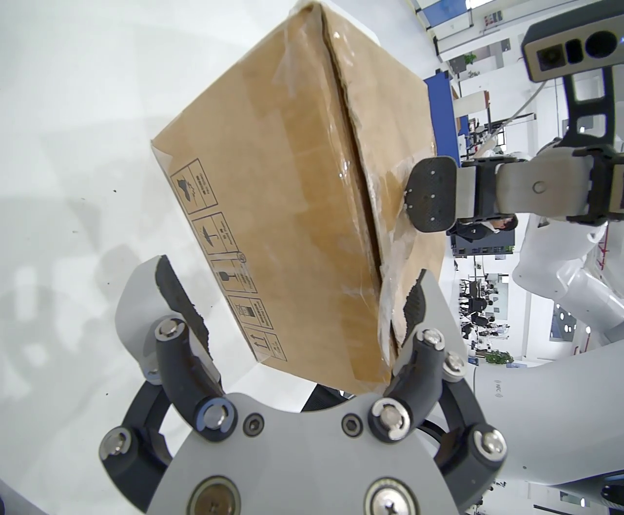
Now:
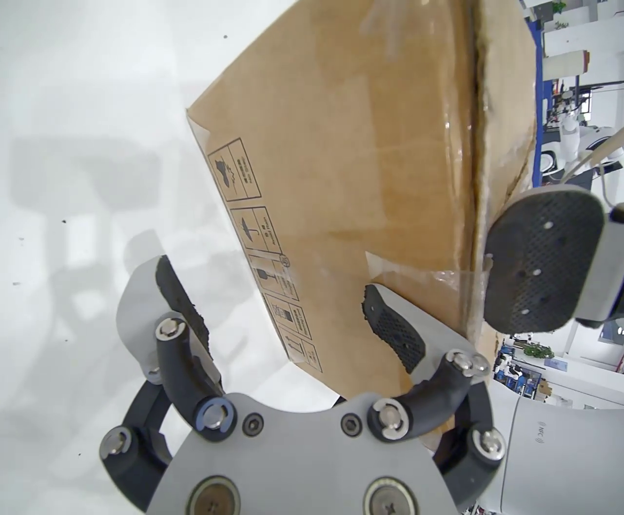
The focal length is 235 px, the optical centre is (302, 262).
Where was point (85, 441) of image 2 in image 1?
[114, 380]
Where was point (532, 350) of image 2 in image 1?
[493, 358]
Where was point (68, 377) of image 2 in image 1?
[108, 316]
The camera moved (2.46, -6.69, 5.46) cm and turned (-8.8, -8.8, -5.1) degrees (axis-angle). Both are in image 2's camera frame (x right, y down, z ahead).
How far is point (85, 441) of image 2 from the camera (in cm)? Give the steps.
Match in image 1: (114, 380)
Lens distortion: too large to triangulate
Depth: about 13.3 cm
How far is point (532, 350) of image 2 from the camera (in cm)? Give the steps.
Match in image 1: (493, 358)
Lens distortion: too large to triangulate
Depth: about 644.6 cm
